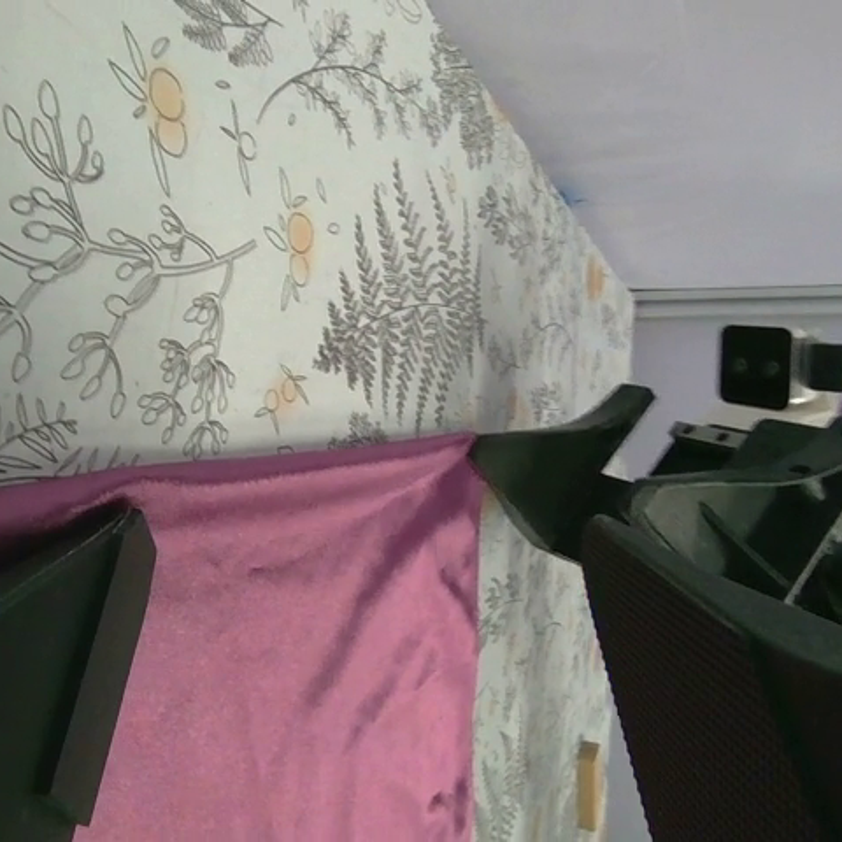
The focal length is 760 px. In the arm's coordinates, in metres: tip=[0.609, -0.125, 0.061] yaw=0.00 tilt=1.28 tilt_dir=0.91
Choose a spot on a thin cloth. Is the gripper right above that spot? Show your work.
Thin cloth: pixel (292, 737)
Going straight down, the gripper lands at: (193, 511)
Gap right in the picture: about 0.049 m
Gap up in the picture: about -0.071 m
Picture right, in the arm's axes = (cos(yaw), sin(yaw)) = (cos(0.00), sin(0.00)) = (1.000, 0.000)
Picture up, in the arm's axes = (-sin(yaw), cos(yaw)) = (0.000, 1.000)
Move = gap right * picture right + gap up * picture up = 0.049 * (1.000, 0.000) + (-0.071) * (0.000, 1.000) = (0.049, -0.071) m
Target = tip + move = (0.609, -0.125) + (0.049, -0.071) = (0.658, -0.196) m
Length of the move = sqrt(0.049^2 + (-0.071)^2) = 0.086 m
Lined up (within 0.02 m)? 0.086 >= 0.02, so no
